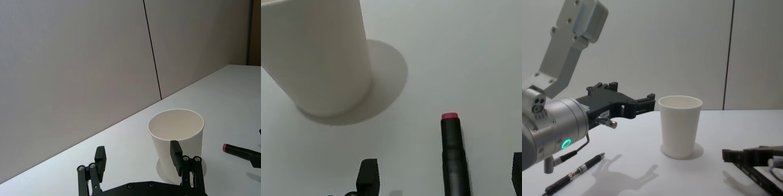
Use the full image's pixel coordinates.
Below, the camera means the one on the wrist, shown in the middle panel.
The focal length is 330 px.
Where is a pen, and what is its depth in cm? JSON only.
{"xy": [455, 178], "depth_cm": 19.4}
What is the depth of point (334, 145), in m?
0.232
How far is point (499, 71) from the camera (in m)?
0.268
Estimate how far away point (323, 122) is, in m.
0.246
